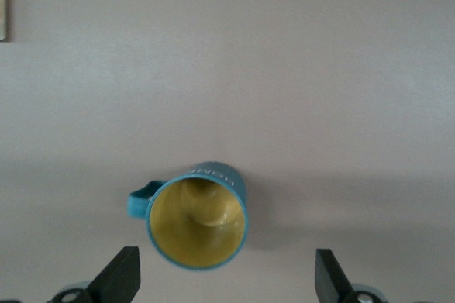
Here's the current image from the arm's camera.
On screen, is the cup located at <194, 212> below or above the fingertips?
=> The cup located at <194, 212> appears above the fingertips in the photo.
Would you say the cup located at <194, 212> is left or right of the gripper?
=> Left for the cup located at <194, 212>.
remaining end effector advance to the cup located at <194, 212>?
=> Around 6.9in to go.
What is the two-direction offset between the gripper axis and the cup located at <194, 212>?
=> It's 2.0in left and 1.4in down in the gripper's frame.
